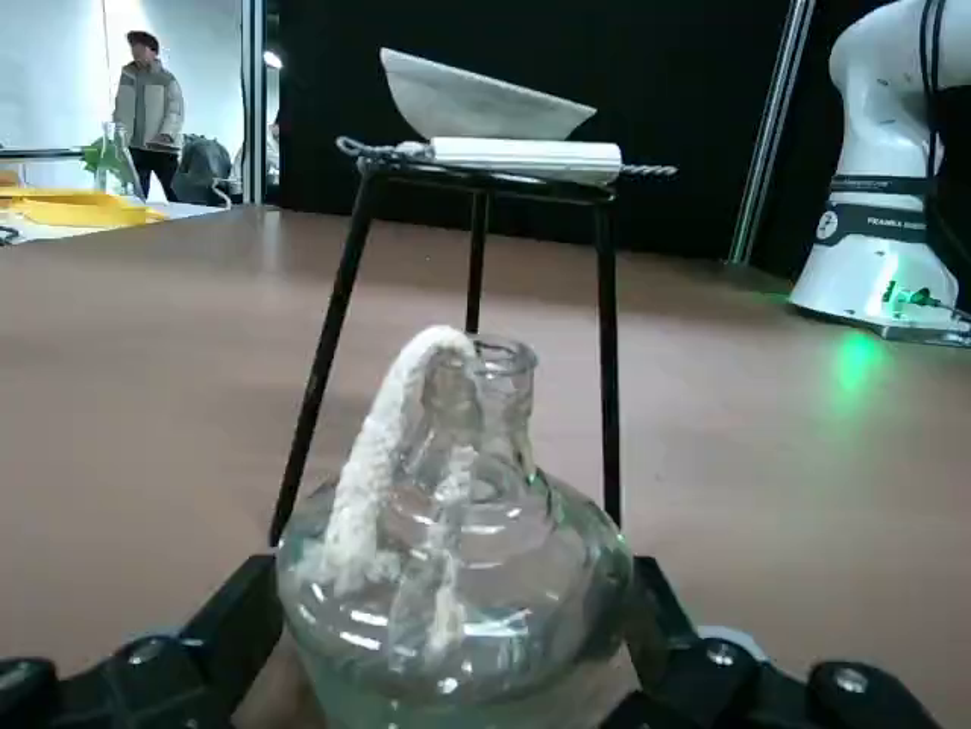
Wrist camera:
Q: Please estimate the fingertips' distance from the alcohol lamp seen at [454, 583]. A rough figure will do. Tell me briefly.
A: Around 0.04 m to the alcohol lamp seen at [454, 583].
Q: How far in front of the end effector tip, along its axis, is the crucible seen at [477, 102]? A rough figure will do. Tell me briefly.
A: 0.02 m forward.
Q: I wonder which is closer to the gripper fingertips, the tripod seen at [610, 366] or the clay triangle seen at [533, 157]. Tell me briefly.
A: The tripod — that one's closer.
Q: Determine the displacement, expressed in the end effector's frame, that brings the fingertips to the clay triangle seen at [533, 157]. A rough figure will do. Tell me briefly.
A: Shift 0.02 m right, 0.11 m up and 0.02 m forward.
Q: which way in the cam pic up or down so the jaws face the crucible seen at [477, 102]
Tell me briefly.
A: Up from the camera's view.
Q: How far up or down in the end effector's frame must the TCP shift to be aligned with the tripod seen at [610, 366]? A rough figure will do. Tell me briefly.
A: Shift 0.05 m up.
